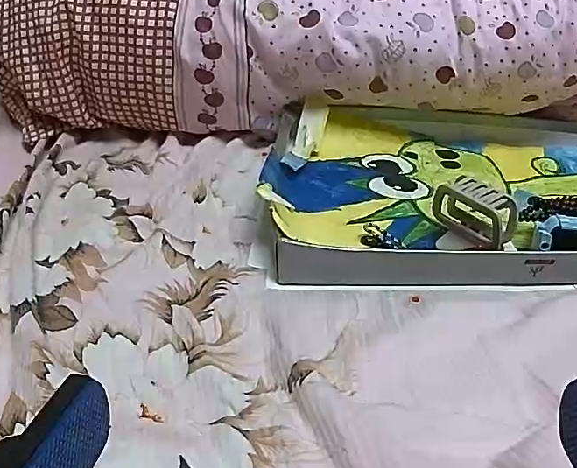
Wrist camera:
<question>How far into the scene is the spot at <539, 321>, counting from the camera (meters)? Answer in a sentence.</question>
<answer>Along the camera's viewing axis, the spot at <539, 321> is 0.315 m out.</answer>
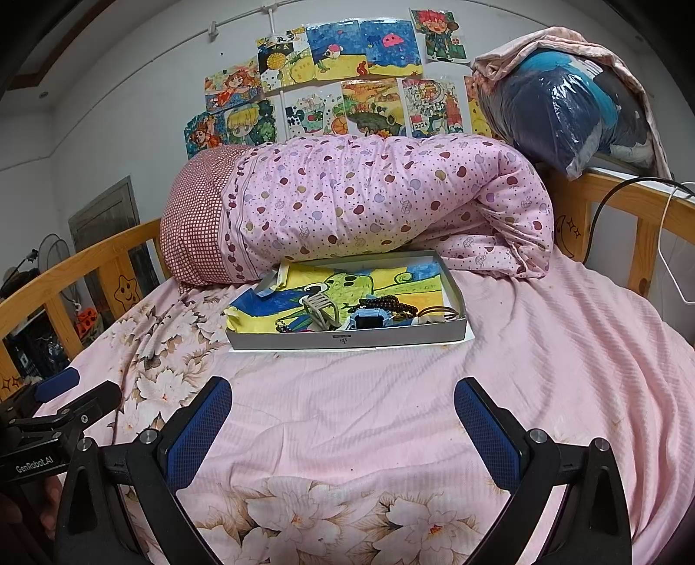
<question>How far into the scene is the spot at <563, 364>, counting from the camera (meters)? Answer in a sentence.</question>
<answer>Along the camera's viewing axis, the spot at <563, 364> is 0.211 m out.</answer>
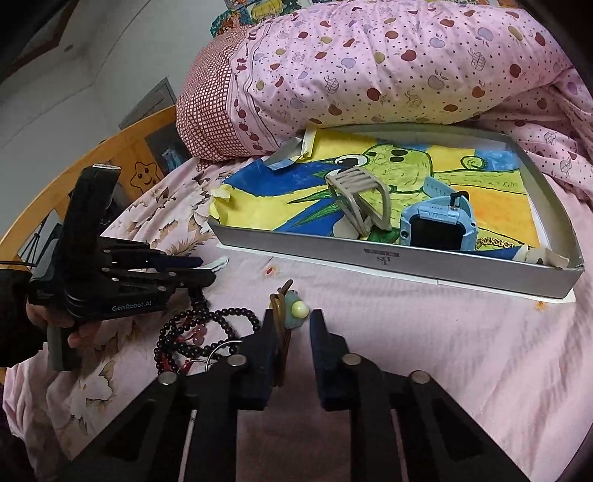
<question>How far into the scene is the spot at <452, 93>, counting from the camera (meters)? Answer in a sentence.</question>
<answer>Along the camera's viewing axis, the spot at <452, 93> is 0.155 m out.</answer>
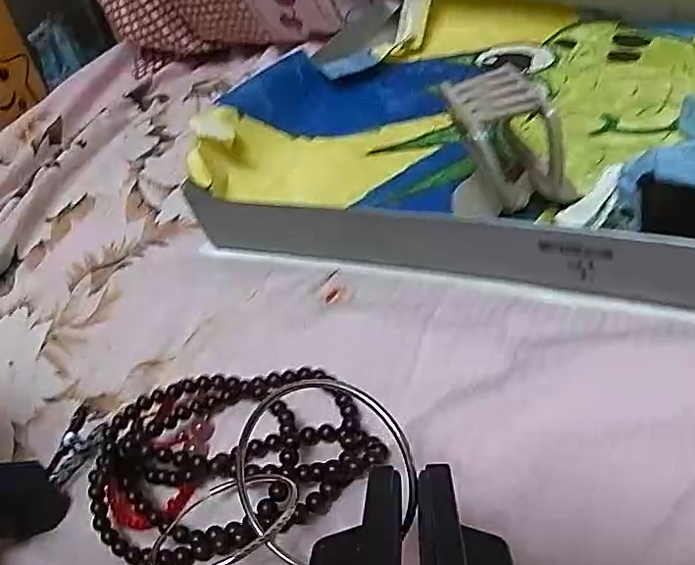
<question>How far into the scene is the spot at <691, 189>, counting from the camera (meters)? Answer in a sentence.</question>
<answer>Along the camera's viewing axis, the spot at <691, 189> is 0.153 m out.</answer>
